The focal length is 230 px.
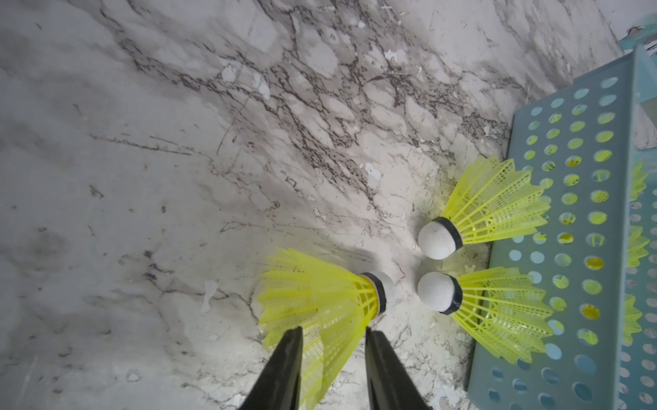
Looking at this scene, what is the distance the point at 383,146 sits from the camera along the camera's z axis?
170 mm

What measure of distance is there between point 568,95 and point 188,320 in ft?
1.06

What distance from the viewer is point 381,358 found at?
7.5 cm

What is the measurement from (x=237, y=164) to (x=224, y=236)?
0.04m

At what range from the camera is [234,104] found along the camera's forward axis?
129 millimetres

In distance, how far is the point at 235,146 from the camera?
0.13 metres

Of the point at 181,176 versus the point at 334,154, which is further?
the point at 334,154

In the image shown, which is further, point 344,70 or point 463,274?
point 463,274

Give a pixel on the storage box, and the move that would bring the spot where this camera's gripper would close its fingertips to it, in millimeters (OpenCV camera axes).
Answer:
[583,248], offset (175, -25, 64)

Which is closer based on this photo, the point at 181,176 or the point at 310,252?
the point at 181,176

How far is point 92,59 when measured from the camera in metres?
0.10

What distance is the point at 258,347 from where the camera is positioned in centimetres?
12.8

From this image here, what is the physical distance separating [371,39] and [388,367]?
0.626 feet

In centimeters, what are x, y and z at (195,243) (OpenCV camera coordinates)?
(-7.0, 1.7, 11.8)

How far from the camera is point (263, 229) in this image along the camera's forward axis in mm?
133

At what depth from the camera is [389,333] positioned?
0.17 meters

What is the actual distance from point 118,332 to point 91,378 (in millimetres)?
19

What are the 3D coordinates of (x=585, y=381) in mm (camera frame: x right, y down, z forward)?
(154, 98, 139)
